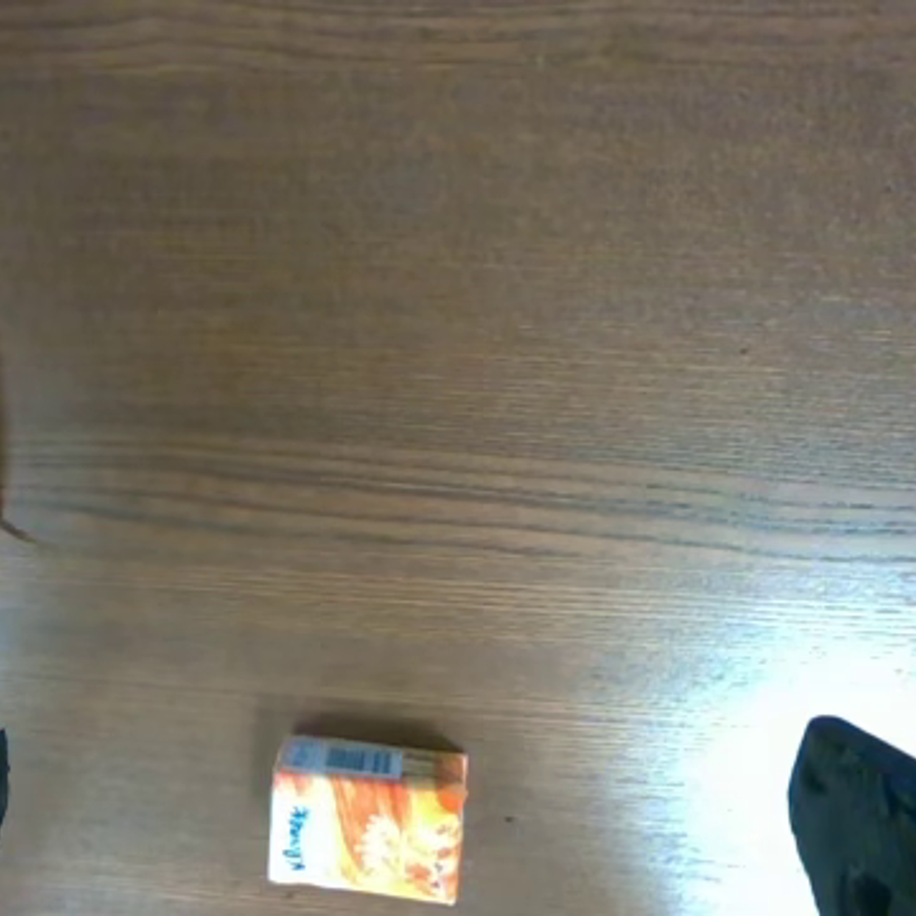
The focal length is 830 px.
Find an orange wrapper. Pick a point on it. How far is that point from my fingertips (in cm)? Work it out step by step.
Where the fingertips would meet: pixel (392, 759), depth ≈ 9.5 cm
Orange wrapper: pixel (365, 797), depth ≈ 30.8 cm
Ahead = object depth - fingertip depth = 30.8 - 9.5 = 21.3 cm
Right of the fingertips ≈ -1.1 cm
Down from the fingertips ≈ 9.3 cm
Distance = sqrt(ahead^2 + right^2 + down^2) = sqrt(21.3^2 + (-1.1)^2 + 9.3^2) = 23.3 cm
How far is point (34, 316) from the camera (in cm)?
30.5
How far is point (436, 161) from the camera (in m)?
0.28
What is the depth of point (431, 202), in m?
0.28
